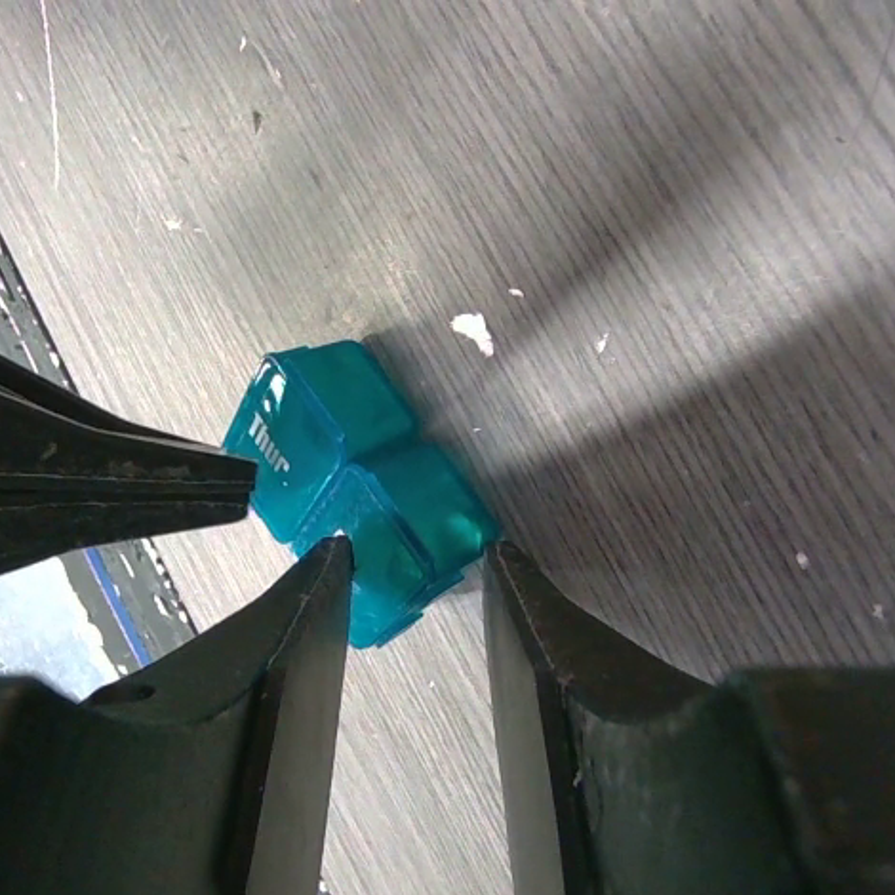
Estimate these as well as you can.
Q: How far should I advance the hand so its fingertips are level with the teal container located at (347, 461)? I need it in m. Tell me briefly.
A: 0.010 m along the approach axis.
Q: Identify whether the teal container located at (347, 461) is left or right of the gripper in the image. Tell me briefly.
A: Should be left.
